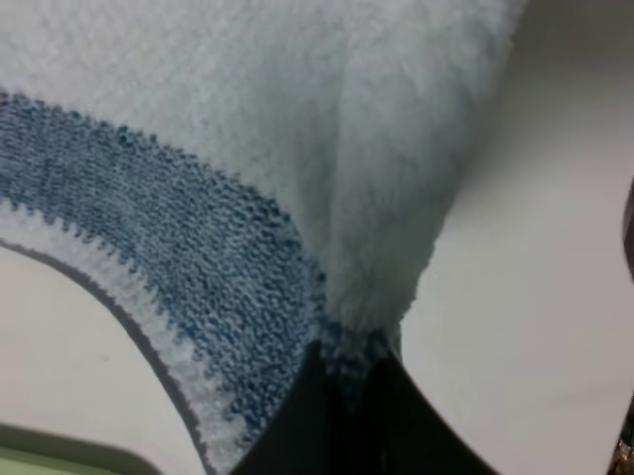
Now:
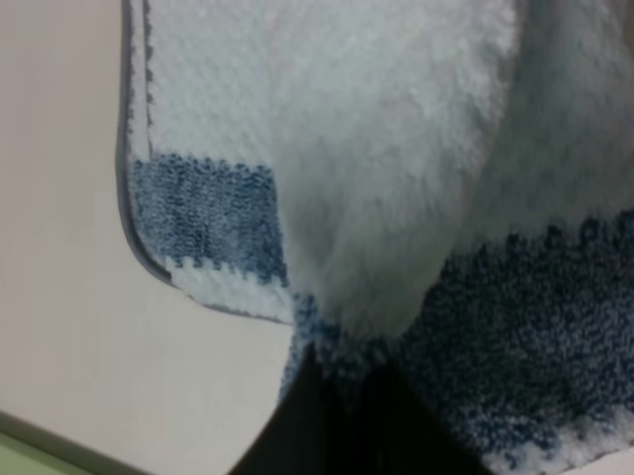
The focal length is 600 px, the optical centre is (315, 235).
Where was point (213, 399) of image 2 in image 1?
out of view
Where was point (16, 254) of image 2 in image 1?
out of view
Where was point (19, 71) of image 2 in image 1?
out of view
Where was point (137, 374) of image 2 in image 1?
out of view
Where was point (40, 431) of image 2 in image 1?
out of view
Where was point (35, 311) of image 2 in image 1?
out of view
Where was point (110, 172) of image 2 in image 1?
out of view
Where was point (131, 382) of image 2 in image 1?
out of view
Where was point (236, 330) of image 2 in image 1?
out of view
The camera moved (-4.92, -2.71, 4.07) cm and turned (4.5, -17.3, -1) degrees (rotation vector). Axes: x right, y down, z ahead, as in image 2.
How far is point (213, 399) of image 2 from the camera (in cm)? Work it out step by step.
Match in image 1: out of view, so can't triangulate
Depth by eye ≈ 27.8 cm
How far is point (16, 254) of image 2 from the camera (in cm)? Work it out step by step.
Match in image 1: out of view, so can't triangulate
Depth by eye ≈ 31.4 cm
